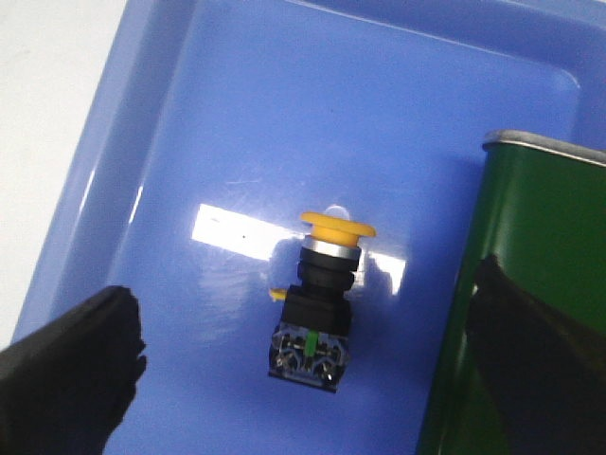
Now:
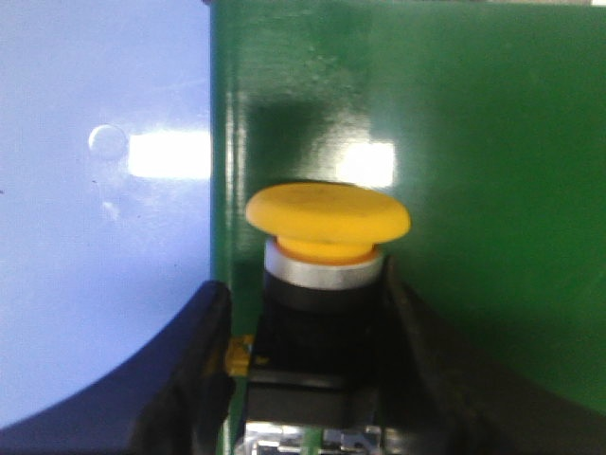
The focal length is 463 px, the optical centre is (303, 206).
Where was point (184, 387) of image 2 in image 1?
on the gripper
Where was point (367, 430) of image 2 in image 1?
moved
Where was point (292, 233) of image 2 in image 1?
moved
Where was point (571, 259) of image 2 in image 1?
out of view
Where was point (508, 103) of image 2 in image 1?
out of view
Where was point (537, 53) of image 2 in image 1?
out of view
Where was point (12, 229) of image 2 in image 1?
[246, 259]
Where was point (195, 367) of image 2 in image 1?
on the gripper
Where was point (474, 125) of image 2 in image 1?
out of view
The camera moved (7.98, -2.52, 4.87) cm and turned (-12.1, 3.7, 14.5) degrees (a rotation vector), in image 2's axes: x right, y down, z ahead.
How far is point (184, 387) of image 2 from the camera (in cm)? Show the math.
Same point in image 1: it moves with the camera, so can't triangulate
Depth by eye ≈ 7.9 cm
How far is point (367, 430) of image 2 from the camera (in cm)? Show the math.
Same point in image 1: it moved, so can't triangulate
Depth by eye ≈ 11.2 cm
